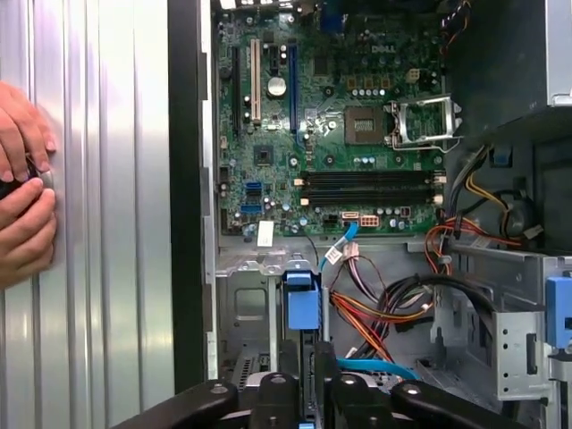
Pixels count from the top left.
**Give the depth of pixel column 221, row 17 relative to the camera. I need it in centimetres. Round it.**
roughly 38 centimetres

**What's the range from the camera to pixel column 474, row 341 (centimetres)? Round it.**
roughly 33 centimetres

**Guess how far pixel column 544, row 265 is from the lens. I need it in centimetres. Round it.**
roughly 24 centimetres

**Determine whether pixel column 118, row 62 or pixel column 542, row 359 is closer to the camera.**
pixel column 542, row 359

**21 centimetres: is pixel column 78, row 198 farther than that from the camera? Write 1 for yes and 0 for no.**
1

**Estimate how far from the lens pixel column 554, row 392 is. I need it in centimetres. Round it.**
roughly 24 centimetres

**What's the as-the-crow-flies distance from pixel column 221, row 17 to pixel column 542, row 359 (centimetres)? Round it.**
roughly 42 centimetres

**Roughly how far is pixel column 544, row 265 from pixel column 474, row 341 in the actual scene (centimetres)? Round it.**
roughly 13 centimetres

